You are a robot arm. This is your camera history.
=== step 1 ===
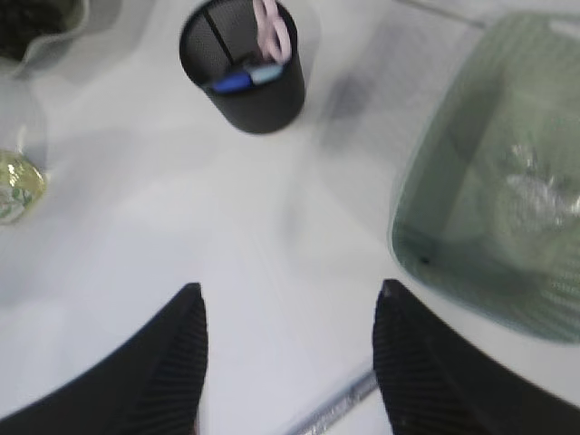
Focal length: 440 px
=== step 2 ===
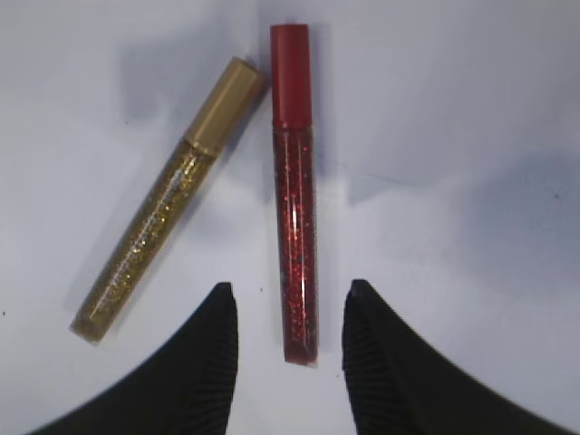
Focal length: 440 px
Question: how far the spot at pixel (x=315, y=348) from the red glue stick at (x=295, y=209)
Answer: 2.4 inches.

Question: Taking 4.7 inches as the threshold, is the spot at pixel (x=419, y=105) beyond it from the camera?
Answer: Yes.

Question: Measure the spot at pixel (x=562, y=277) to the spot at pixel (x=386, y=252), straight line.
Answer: 2.6 inches.

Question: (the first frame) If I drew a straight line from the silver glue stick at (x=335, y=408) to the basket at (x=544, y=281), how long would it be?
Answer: 7.5 inches.

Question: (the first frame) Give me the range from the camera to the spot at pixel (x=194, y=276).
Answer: 15.3 inches.

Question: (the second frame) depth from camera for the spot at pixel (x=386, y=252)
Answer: 6.8 inches.

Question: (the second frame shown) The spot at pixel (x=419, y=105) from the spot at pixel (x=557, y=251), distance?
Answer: 3.0 inches.

